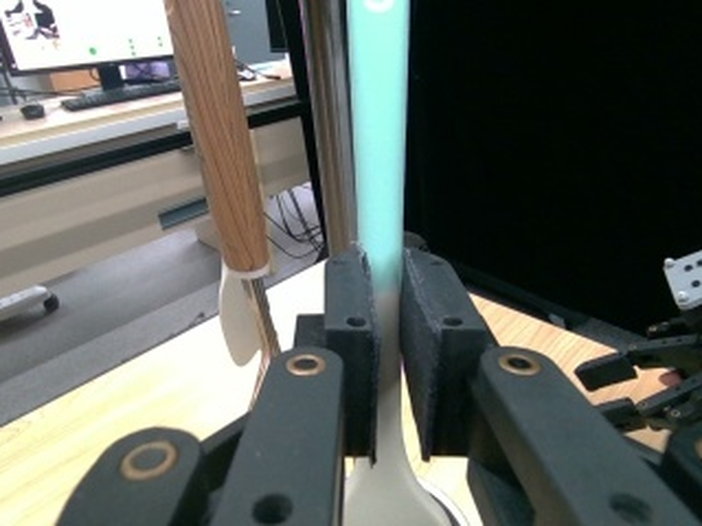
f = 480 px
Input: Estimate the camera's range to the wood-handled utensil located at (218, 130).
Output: 149 millimeters
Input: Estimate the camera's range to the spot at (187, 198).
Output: 1573 millimeters
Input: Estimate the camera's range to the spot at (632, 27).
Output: 965 millimeters
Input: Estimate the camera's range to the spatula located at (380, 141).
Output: 94 millimeters
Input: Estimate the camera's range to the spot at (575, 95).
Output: 1104 millimeters
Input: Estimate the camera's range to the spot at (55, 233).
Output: 1322 millimeters
